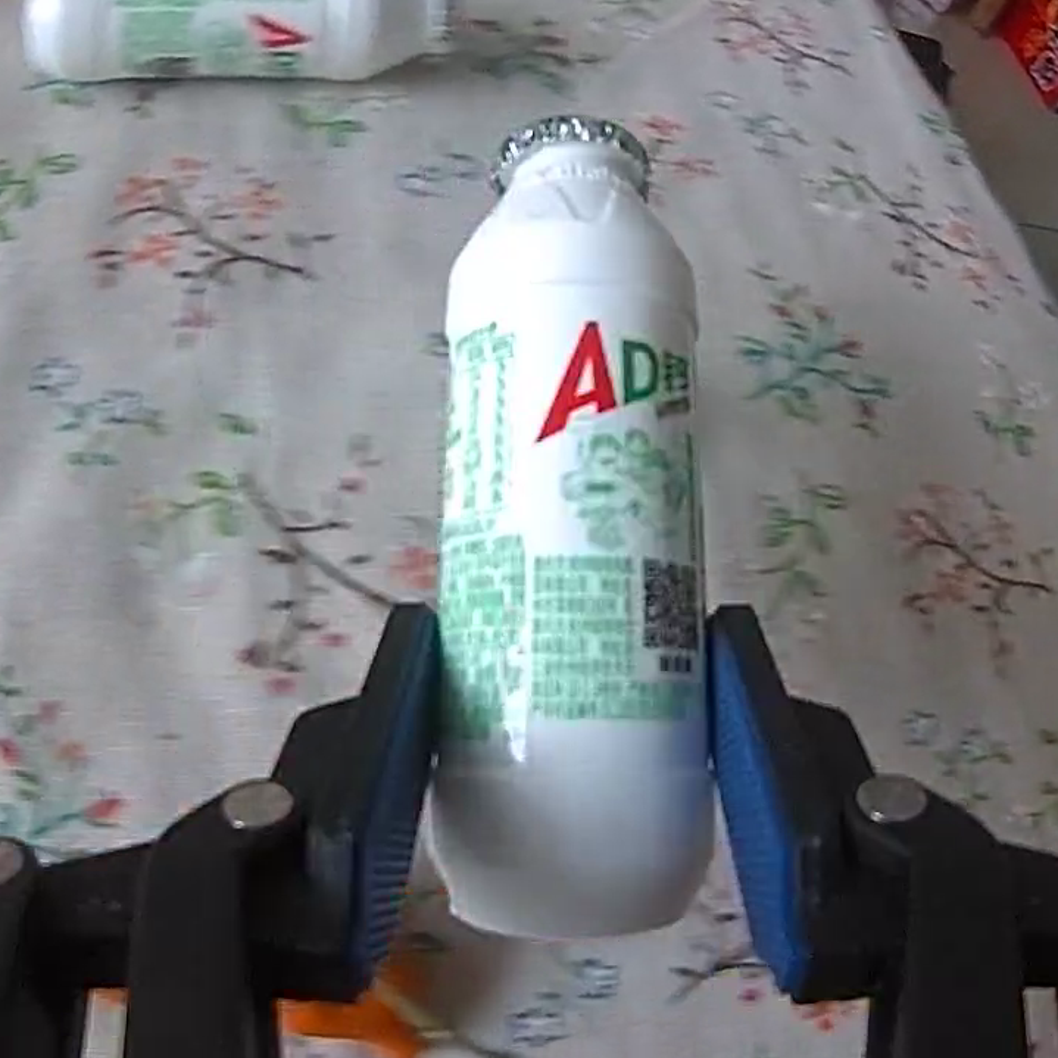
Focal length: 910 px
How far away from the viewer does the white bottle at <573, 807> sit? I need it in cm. 10 cm, roughly.
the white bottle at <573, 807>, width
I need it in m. I'd put it at 0.03 m.
